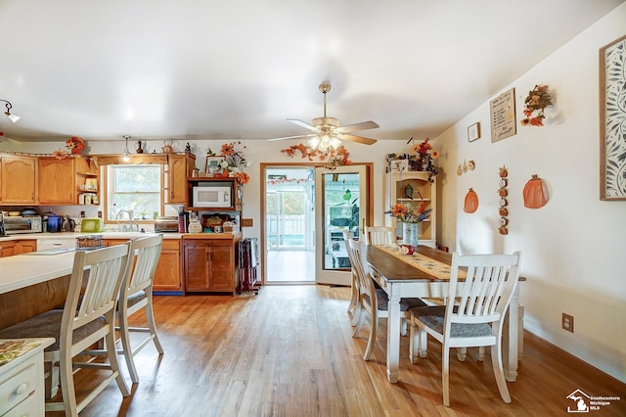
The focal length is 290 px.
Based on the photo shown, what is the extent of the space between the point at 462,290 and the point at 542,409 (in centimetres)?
79

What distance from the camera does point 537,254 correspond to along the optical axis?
8.14ft

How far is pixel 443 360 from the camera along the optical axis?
179 cm

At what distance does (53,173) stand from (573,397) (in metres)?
6.18

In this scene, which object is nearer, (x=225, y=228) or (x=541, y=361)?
(x=541, y=361)

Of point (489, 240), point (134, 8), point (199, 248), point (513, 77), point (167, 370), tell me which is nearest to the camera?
point (134, 8)

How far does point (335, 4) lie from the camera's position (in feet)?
5.46

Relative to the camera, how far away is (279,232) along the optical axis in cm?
880

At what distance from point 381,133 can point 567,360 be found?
3224mm

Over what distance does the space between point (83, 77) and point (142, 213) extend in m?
2.43

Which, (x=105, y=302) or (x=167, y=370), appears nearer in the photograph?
(x=105, y=302)

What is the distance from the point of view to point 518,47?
2.16 meters

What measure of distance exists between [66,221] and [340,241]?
4311 millimetres

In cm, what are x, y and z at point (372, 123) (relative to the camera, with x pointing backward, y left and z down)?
(-248, -51, -73)

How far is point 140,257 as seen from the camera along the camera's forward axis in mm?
2086

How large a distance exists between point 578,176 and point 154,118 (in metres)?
4.30

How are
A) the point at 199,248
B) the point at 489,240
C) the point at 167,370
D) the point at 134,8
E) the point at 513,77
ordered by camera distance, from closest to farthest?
the point at 134,8
the point at 167,370
the point at 513,77
the point at 489,240
the point at 199,248

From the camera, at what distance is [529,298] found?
2586 mm

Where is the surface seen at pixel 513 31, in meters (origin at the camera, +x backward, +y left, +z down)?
(-1.96, -1.37, -1.21)

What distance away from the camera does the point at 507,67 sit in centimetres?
244

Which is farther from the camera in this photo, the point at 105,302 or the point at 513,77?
the point at 513,77

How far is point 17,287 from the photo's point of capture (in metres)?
1.42

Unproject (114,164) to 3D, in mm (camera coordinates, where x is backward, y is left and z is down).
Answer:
(-4426, 3062, -673)
